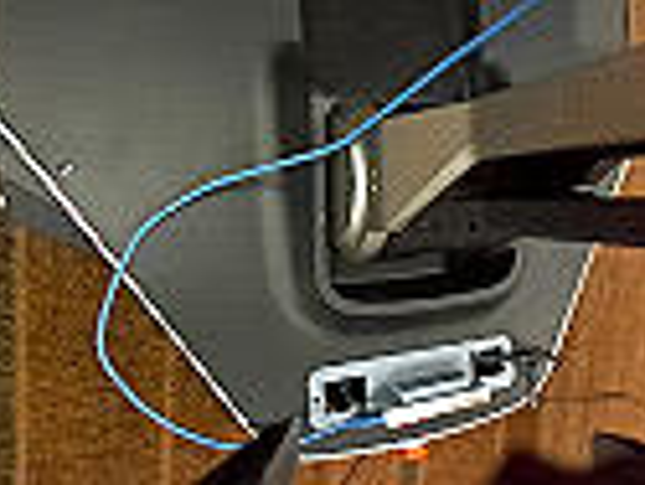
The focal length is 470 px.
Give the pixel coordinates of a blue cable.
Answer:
(100, 332)

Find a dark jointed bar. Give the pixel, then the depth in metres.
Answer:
(611, 121), 0.162 metres

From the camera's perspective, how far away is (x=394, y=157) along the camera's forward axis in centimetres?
29.0

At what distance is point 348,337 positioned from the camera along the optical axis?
40.5 centimetres

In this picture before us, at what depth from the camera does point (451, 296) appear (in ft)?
1.354

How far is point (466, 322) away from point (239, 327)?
0.718 ft

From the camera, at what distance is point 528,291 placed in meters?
0.477

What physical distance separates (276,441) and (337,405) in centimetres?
30.7

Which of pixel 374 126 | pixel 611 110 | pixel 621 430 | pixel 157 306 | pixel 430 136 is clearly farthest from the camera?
pixel 621 430

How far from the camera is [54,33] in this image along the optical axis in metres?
0.339

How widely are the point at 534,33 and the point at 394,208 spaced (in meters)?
0.330

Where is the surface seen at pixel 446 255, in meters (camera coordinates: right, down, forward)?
(0.129, 0.013, 0.478)

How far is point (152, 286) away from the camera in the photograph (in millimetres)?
356

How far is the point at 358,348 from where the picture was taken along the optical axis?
0.410 meters

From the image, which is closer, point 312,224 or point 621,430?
point 312,224

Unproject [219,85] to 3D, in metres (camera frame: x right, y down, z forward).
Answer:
(-0.079, -0.121, 0.370)

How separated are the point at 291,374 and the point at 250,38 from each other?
0.273 meters

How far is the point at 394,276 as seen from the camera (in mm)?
462

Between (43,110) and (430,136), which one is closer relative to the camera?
(430,136)
